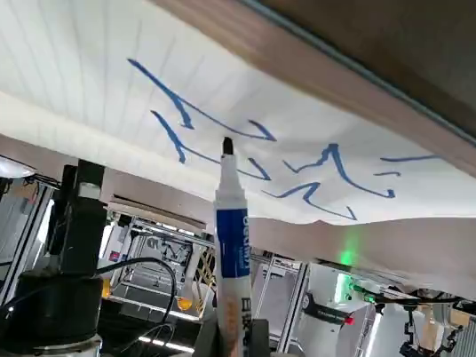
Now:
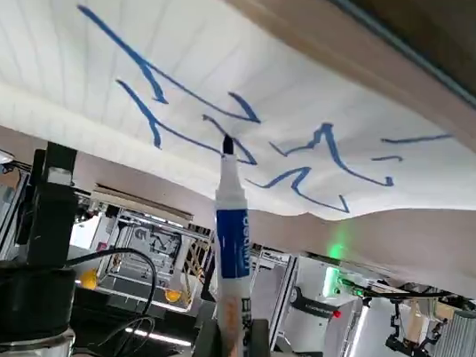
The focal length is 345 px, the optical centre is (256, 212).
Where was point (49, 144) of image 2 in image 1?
[80, 161]
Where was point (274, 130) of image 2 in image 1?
[287, 150]
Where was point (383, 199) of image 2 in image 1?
[386, 208]
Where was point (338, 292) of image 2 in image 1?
[350, 298]
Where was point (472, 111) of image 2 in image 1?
[453, 137]
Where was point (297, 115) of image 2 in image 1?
[308, 138]
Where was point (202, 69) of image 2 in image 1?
[227, 104]
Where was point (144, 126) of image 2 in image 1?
[171, 147]
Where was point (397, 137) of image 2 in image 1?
[393, 156]
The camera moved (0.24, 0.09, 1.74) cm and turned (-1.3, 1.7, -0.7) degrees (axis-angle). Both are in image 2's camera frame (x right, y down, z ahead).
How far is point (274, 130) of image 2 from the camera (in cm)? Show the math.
Same point in image 1: (287, 150)
Lens distortion: small
Corrected for the turn = (287, 150) rotated by (1.3, -1.7, 0.7) degrees = (278, 142)
Shift in y = 142 - 130 = 12 px
Pixels from centre = 142 - 212 = -70 px
Depth = (focal length · move down - pixels from centre · move ahead) / shift = (345 · 0.09 - (-70) · 1.74) / 12 = (31.05 - (-121.8)) / 12 = 152.85 / 12 = 12.7 cm
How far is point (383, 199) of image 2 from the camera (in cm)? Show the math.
Same point in image 1: (386, 208)
Lens distortion: small
Corrected for the turn = (386, 208) rotated by (1.3, -1.7, 0.7) degrees = (375, 202)
Shift in x = 375 - 383 = -8 px, too small to triangulate
Depth ≈ 15.6 cm
